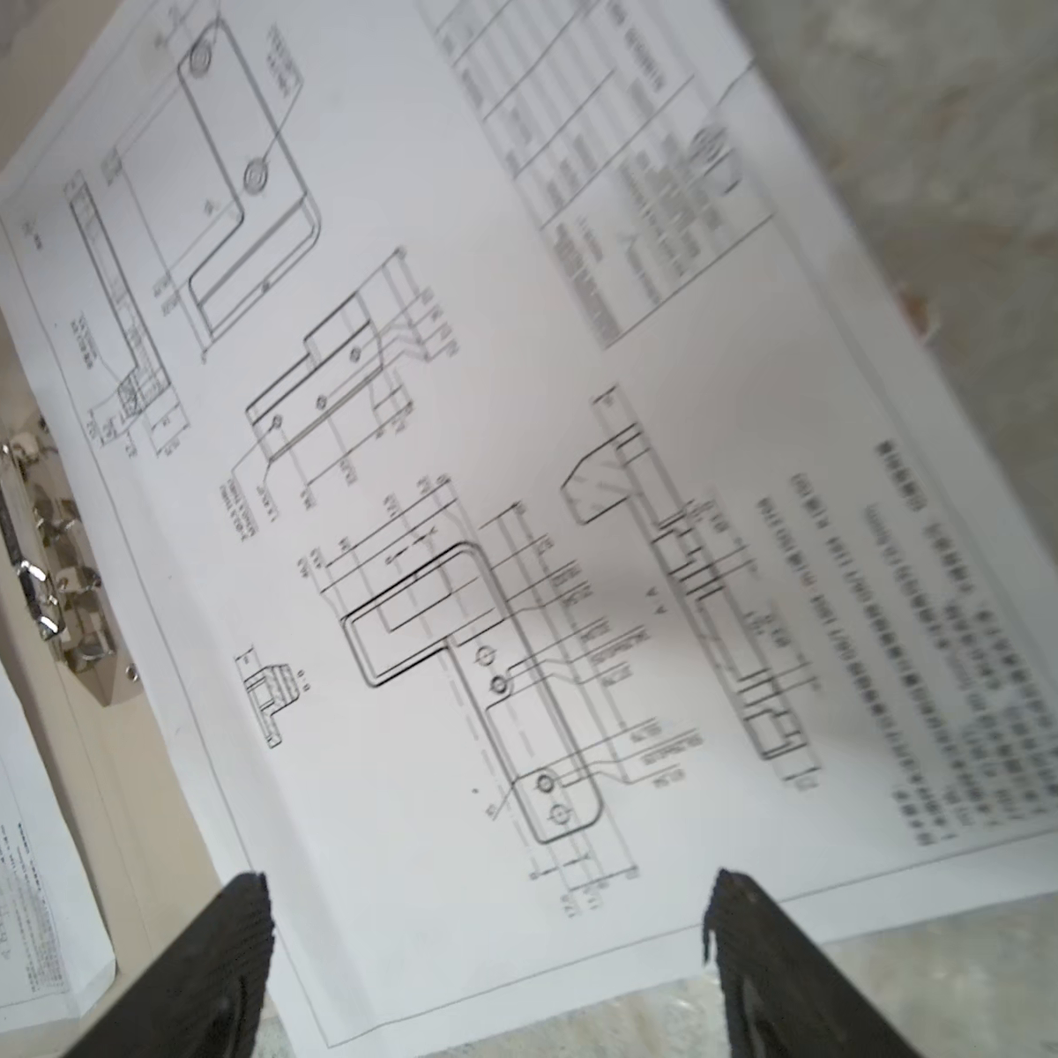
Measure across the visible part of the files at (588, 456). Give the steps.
Real size ≈ 23.2 cm
Endpoints: (128, 645), (913, 323)
Size in the image = sqrt((913 - 128)^2 + (645 - 323)^2) = 848 px
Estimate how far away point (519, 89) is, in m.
0.14
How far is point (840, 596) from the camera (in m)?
0.12
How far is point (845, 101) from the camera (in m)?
0.11
